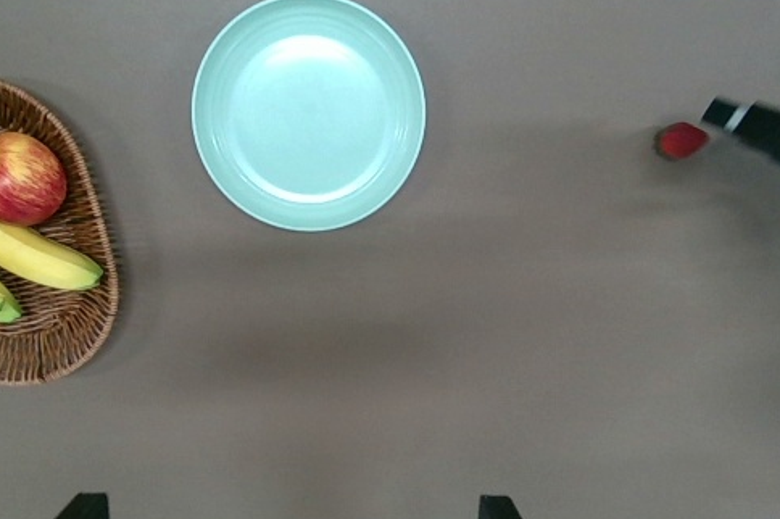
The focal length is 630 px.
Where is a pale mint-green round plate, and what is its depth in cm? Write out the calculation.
Position in the image: (307, 108)
Edge pixels: (192, 112), (424, 112)
Size in pixels = 424 - 192 = 232 px
True size ≈ 19.7 cm
Depth = focal length · true size / size in pixels = 630 · 19.7 / 232 = 53.5 cm
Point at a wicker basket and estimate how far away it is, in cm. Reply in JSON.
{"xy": [63, 326], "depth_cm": 58.2}
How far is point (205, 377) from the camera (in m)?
0.619
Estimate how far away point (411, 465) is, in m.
0.655
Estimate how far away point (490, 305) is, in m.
0.609
